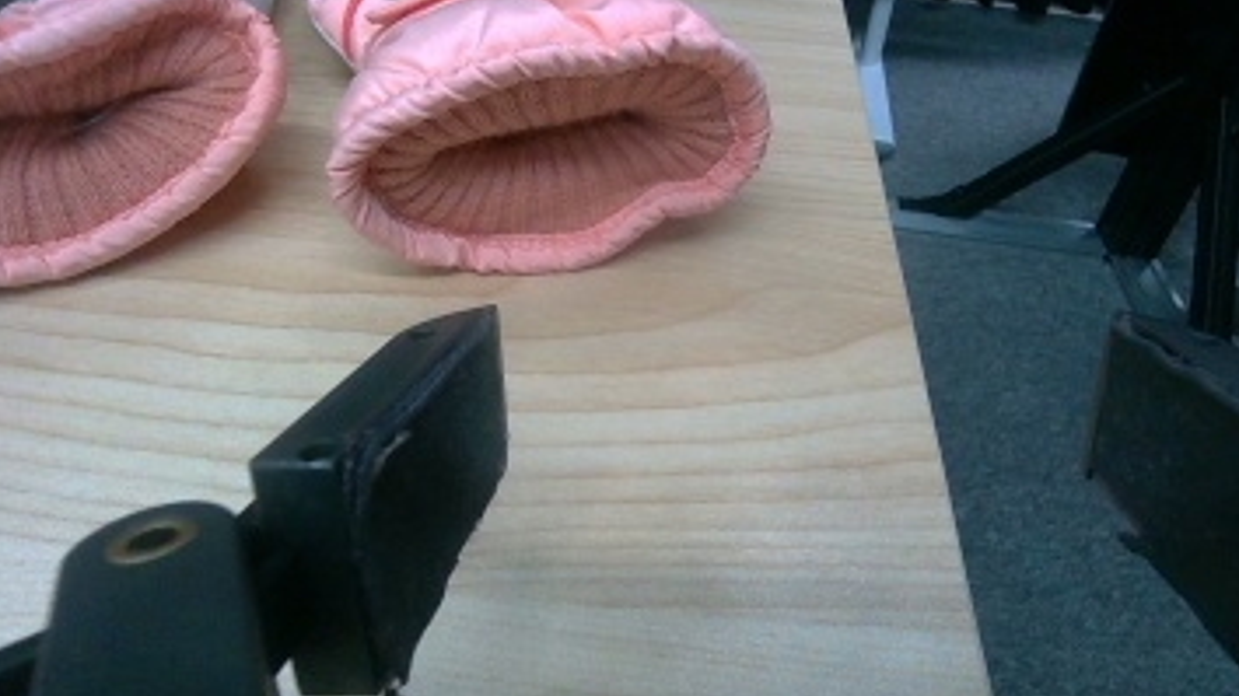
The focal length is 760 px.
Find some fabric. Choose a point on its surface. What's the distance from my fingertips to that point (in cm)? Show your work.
Where the fingertips would meet: pixel (779, 376), depth: about 11.2 cm
Fabric: pixel (554, 120), depth: about 16.6 cm
Ahead = object depth - fingertip depth = 16.6 - 11.2 = 5.4 cm
Right of the fingertips: about -4.5 cm
Down from the fingertips: about -5.2 cm
Distance = sqrt(ahead^2 + right^2 + down^2) = sqrt(5.4^2 + (-4.5)^2 + (-5.2)^2) = 8.7 cm
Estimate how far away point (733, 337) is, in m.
0.177
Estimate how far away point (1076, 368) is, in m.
1.055
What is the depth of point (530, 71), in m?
0.149
